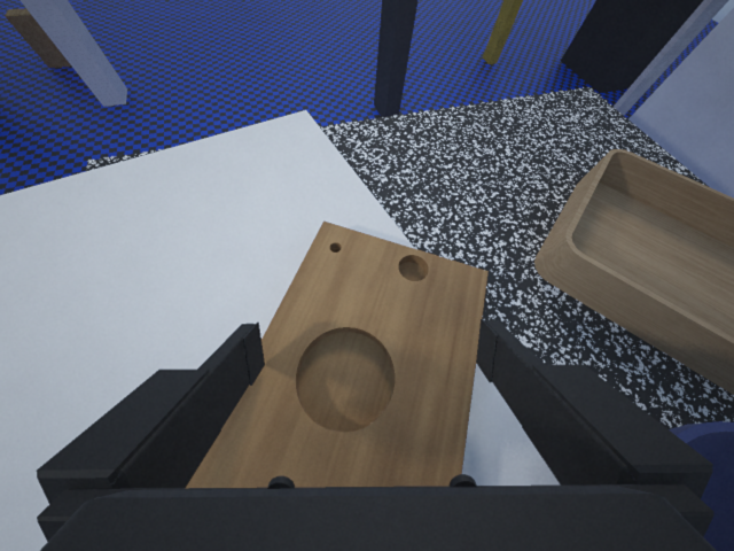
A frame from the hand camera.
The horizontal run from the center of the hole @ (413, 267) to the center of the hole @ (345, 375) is 0.08 meters.
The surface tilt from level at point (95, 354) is 0°.
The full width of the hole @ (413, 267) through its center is 0.02 meters.
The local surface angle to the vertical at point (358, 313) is 90°.
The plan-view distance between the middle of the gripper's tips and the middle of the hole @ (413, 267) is 0.06 meters.
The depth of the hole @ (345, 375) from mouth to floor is 0.01 meters.
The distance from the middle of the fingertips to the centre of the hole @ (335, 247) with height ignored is 0.07 meters.
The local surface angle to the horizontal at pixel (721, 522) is 46°.
